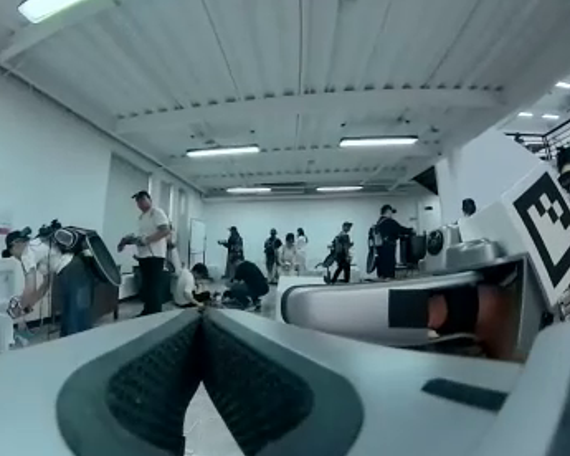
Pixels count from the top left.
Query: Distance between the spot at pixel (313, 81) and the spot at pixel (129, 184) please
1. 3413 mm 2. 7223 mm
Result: 1.
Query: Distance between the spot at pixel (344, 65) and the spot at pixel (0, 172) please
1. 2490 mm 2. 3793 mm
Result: 2.
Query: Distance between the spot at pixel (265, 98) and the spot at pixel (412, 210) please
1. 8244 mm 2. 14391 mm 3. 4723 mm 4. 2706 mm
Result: 3.
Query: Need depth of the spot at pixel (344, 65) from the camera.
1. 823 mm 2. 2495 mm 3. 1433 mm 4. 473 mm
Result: 2.
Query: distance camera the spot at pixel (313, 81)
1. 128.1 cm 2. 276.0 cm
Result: 2.
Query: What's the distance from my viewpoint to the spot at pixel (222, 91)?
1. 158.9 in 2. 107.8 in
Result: 2.
